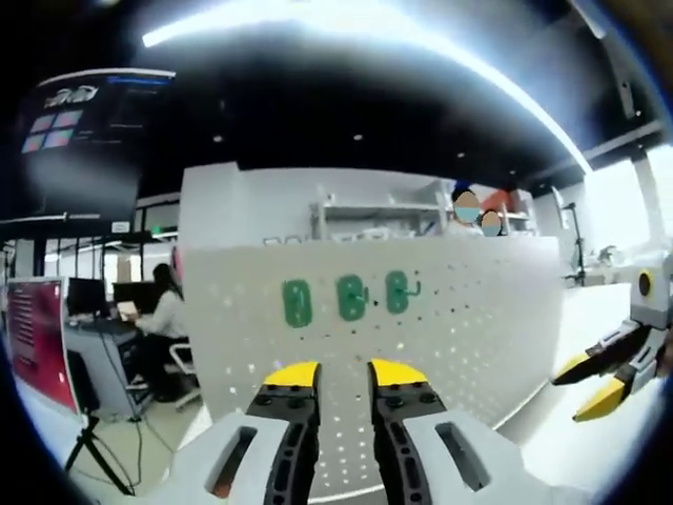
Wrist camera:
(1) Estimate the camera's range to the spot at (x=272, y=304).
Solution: Roughly 19.6 centimetres
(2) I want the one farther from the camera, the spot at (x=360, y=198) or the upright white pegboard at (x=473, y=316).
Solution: The spot at (x=360, y=198)
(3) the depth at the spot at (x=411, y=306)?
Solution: Roughly 23.0 centimetres
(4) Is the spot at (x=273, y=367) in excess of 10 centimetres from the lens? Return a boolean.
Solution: True
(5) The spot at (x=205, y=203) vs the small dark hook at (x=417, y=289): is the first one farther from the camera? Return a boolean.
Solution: True
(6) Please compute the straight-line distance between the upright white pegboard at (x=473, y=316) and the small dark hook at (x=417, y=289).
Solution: Roughly 10.3 centimetres
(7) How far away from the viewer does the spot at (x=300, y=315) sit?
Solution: Roughly 20.1 centimetres
